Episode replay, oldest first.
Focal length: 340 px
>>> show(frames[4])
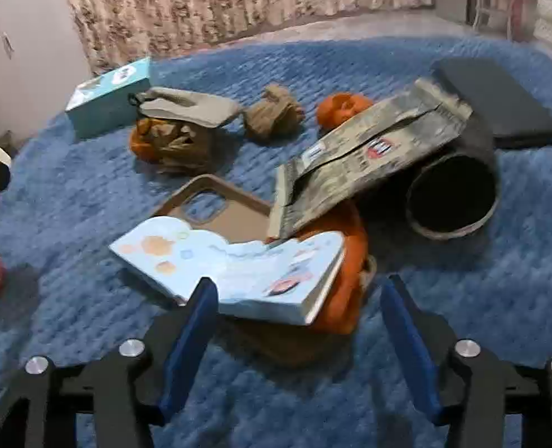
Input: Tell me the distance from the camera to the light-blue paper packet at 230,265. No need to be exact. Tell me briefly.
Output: 185 millimeters, roughly.
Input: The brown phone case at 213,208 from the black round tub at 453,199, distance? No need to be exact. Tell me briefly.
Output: About 153 millimeters apart.
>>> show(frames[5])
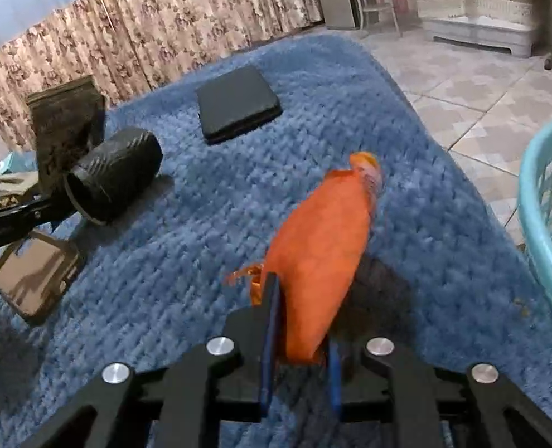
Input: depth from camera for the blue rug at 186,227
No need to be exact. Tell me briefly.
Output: Its depth is about 231 millimeters.
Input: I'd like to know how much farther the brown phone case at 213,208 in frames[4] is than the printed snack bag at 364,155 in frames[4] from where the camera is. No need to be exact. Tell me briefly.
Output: Just about 58 millimeters.
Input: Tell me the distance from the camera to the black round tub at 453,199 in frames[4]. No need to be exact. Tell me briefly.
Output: Approximately 169 millimeters.
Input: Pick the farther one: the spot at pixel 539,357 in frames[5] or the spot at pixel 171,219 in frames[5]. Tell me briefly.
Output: The spot at pixel 171,219 in frames[5] is further away.
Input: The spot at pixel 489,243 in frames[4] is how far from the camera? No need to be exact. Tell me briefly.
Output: About 172 millimeters.
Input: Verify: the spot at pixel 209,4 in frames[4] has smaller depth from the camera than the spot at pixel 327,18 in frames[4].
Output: yes
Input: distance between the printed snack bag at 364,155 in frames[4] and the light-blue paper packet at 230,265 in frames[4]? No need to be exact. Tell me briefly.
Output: approx 93 millimeters
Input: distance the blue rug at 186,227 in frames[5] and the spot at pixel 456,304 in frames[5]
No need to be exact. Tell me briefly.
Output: About 174 millimeters.
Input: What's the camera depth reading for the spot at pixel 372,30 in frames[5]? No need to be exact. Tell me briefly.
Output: Its depth is about 2234 millimeters.
